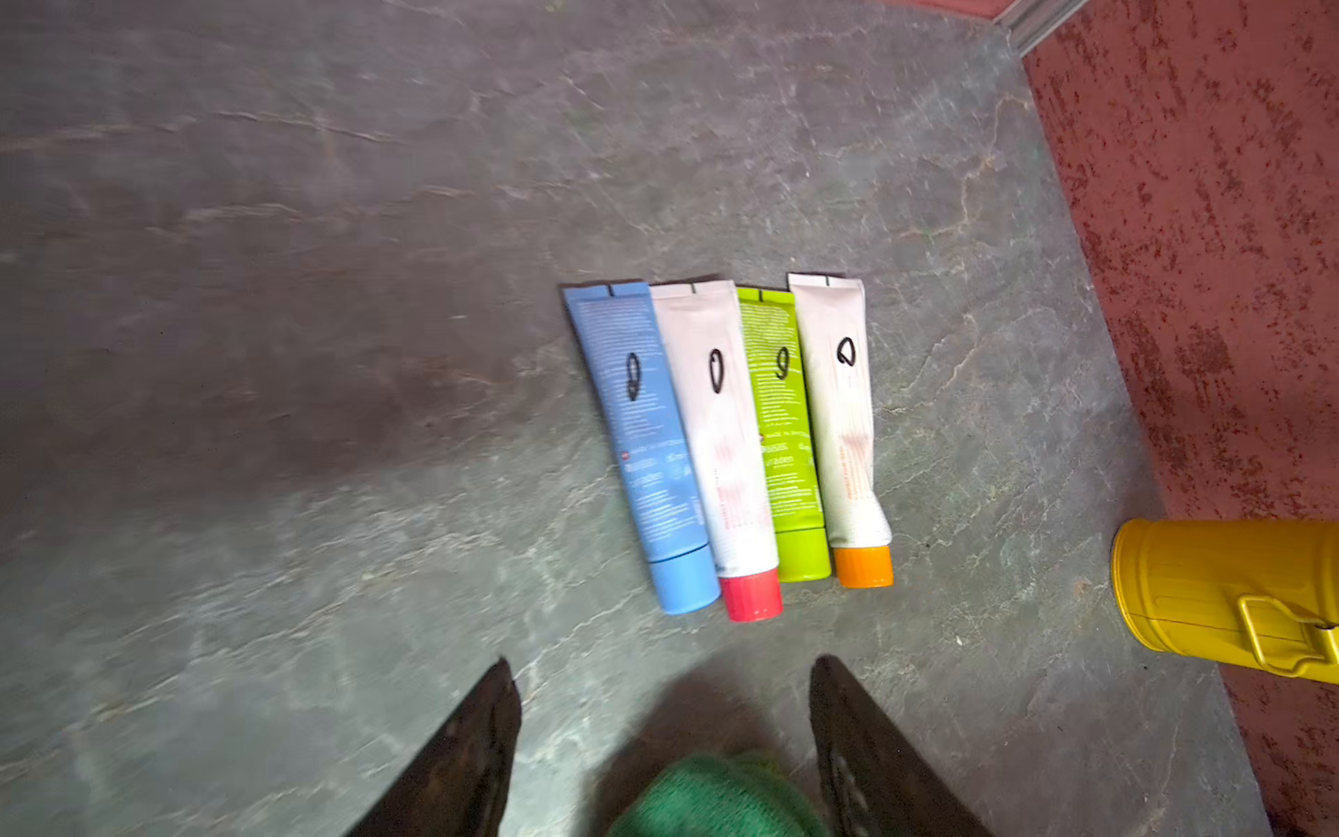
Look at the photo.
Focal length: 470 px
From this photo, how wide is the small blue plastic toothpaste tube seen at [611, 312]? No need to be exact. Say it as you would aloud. three centimetres
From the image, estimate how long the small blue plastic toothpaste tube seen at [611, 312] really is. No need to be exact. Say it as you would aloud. fifteen centimetres
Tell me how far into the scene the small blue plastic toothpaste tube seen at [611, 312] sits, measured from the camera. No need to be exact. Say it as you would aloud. twenty-three centimetres
